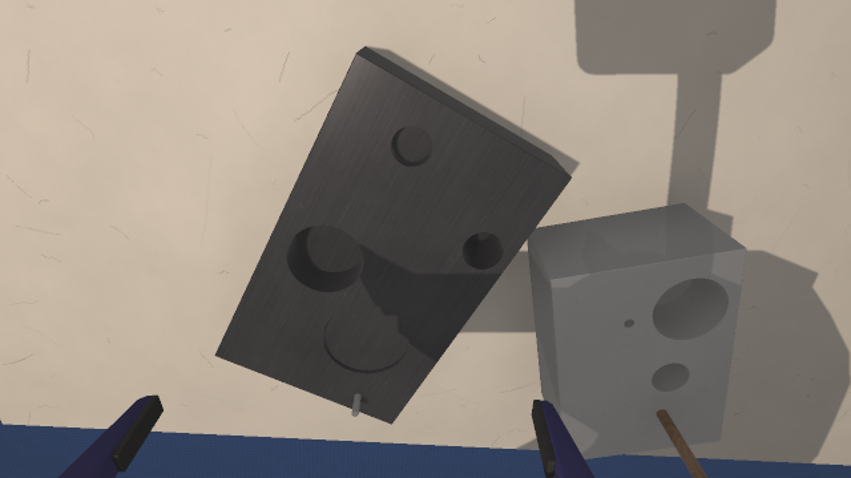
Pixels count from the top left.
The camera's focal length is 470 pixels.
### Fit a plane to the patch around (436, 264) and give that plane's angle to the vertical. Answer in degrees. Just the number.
90

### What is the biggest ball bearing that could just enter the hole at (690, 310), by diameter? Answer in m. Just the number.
0.040

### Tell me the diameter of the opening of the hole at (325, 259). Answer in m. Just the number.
0.042

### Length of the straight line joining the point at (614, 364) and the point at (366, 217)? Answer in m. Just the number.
0.162

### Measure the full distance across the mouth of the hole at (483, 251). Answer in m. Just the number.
0.023

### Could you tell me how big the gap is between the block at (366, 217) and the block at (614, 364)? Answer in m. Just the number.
0.014

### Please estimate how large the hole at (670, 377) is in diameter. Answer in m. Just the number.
0.021

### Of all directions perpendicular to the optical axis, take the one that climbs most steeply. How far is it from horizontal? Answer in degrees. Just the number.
26

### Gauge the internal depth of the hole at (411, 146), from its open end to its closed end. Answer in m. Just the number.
0.009

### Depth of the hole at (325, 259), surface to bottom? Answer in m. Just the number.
0.022

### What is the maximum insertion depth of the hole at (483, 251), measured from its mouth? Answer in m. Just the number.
0.035

